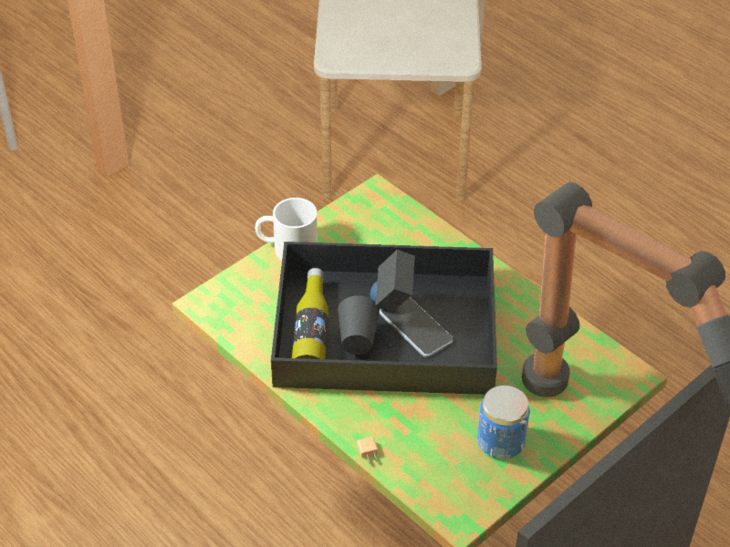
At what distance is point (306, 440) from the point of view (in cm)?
337.5

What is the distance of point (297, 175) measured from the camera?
4.043 metres

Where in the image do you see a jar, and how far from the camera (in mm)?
(503, 422), 2342 mm

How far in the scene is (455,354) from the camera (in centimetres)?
257.7

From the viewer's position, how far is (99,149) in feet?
12.997

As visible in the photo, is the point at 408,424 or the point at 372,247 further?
the point at 372,247

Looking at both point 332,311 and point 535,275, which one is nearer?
point 332,311

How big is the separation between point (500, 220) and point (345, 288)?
1.307m

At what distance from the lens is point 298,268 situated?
2.721 m

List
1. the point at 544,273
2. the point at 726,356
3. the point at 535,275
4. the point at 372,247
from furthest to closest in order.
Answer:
1. the point at 535,275
2. the point at 372,247
3. the point at 544,273
4. the point at 726,356

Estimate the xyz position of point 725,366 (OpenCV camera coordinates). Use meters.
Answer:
(0.558, 0.143, 2.160)

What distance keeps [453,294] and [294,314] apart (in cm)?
30.9

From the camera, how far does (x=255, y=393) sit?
3.477m

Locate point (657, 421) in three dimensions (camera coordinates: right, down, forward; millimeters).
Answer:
(466, 237, 2229)

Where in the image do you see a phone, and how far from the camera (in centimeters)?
[418, 327], 261.2 centimeters

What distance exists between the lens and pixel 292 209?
2746 mm

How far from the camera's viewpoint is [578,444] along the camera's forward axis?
2.438 m

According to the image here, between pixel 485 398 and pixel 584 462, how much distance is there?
3.427 feet

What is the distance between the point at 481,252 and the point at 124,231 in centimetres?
150.2
